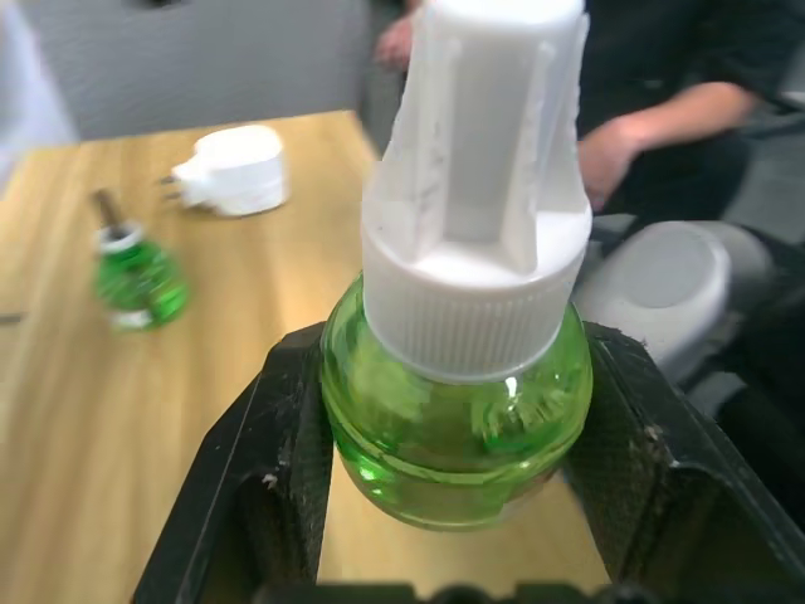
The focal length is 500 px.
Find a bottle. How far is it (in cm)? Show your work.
Location: (454, 415)
Endpoints: (364, 264), (580, 264)
Size in the image = 580 - 364 = 216 px
Actual size ≈ 2.5 cm
Depth = focal length · actual size / size in the image = 500 · 2.5 / 216 = 5.8 cm
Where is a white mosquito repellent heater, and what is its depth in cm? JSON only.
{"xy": [232, 169], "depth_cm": 33.3}
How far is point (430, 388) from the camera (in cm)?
6.1
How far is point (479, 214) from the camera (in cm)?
5.4
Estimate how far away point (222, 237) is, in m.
0.34
